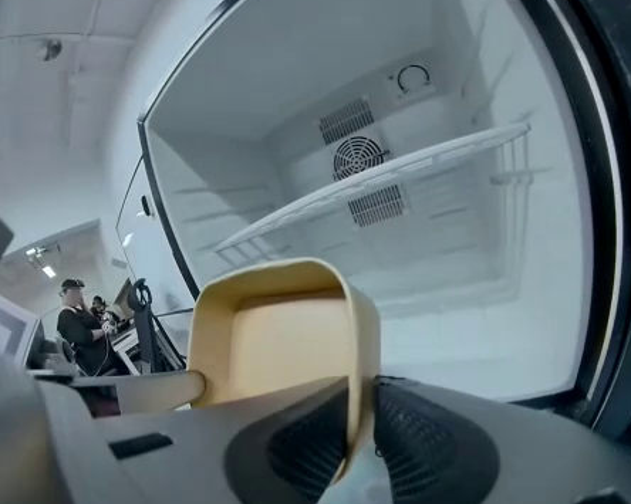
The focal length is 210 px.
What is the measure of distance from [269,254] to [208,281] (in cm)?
11.5

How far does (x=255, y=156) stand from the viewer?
15.22 inches

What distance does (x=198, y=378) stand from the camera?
16.2 centimetres

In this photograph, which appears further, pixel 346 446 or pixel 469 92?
pixel 469 92

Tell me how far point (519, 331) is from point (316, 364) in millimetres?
227

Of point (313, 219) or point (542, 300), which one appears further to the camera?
point (313, 219)

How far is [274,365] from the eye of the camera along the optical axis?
0.153m

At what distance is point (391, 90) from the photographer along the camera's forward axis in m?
0.263

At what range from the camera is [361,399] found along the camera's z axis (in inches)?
3.64

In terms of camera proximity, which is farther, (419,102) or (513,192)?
(419,102)

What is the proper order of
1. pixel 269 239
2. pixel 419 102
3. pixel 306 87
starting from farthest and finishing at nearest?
pixel 269 239, pixel 306 87, pixel 419 102

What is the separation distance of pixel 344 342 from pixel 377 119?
1.017 ft

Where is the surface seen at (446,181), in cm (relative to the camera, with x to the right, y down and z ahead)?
(18.2, -10.6, 26.2)

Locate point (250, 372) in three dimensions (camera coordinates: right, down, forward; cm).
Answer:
(-5.7, 9.7, 16.3)

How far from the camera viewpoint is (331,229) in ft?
1.255

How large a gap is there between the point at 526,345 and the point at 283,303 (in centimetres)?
24.6

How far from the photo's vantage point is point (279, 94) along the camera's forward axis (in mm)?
284

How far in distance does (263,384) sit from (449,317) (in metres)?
0.249

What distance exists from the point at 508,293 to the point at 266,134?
48.0 centimetres

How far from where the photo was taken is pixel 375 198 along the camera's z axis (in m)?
0.327

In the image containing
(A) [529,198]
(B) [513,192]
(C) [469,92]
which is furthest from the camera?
(C) [469,92]

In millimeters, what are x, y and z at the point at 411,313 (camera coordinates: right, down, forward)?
(150, 97, 306)

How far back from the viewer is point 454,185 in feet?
0.849
